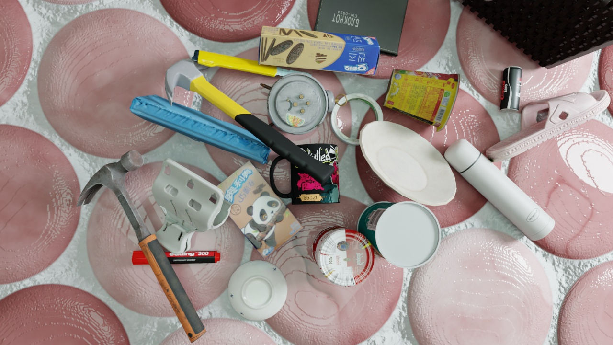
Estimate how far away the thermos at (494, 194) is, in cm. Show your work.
Edges: (450, 145), (547, 234)
Real size across the line of sight ≈ 23.6 cm
Apparent size = √((547 − 450)² + (234 − 145)²) = 132 px
Focal length ≈ 440 px
Depth = focal length × real size ÷ apparent size = 440 × 23.6 ÷ 132 = 78.7 cm
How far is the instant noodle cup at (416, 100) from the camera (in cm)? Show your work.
Edges: (388, 82), (454, 104)
Real size across the line of sight ≈ 12.1 cm
Apparent size = √((454 − 388)² + (104 − 82)²) = 70 px
Depth = focal length × real size ÷ apparent size = 440 × 12.1 ÷ 70 = 76.1 cm
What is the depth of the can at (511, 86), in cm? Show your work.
Edges: (512, 66), (509, 110)
Real size across the line of sight ≈ 8.2 cm
Apparent size = √((512 − 509)² + (110 − 66)²) = 44 px
Depth = focal length × real size ÷ apparent size = 440 × 8.2 ÷ 44 = 82.0 cm
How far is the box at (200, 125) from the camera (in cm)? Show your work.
Edges: (132, 100), (269, 153)
Real size across the line of sight ≈ 24.6 cm
Apparent size = √((269 − 132)² + (153 − 100)²) = 147 px
Depth = focal length × real size ÷ apparent size = 440 × 24.6 ÷ 147 = 73.6 cm
